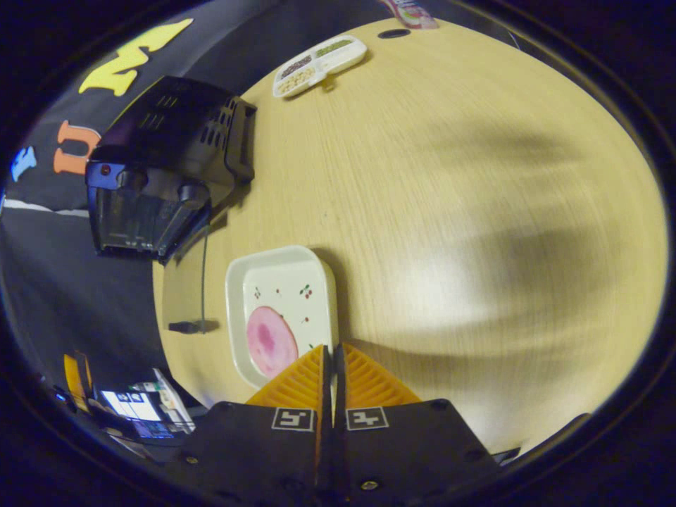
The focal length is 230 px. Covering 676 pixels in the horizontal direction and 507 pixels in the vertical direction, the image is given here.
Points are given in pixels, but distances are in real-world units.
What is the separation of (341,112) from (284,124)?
0.089m

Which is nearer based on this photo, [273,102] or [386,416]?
[386,416]

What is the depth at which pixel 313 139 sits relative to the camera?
0.202 m

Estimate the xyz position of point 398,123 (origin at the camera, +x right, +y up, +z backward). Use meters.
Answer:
(0.051, 0.121, -0.151)

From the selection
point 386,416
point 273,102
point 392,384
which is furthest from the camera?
point 273,102

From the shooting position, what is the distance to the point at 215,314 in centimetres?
28.8

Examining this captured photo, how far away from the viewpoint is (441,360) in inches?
4.55

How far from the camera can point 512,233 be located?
3.98 inches

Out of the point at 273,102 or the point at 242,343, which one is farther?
the point at 273,102

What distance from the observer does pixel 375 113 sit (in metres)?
0.164

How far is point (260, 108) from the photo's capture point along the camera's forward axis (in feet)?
0.929

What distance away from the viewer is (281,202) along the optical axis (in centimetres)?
21.6

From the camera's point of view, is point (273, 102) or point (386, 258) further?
point (273, 102)

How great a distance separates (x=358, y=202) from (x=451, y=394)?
171 millimetres

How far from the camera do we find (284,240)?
20.7 cm

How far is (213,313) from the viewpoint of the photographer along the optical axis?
0.292 m

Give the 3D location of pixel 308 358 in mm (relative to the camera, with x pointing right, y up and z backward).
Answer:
(-18, -73, -123)

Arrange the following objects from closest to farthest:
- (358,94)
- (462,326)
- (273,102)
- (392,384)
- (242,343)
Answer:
(392,384), (462,326), (358,94), (242,343), (273,102)

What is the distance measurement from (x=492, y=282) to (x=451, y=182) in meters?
0.076

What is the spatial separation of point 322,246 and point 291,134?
0.530 feet

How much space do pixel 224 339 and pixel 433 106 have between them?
39.2cm

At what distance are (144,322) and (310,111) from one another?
49.69 inches

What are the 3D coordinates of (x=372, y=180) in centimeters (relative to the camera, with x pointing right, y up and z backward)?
(2.7, 6.2, -16.1)
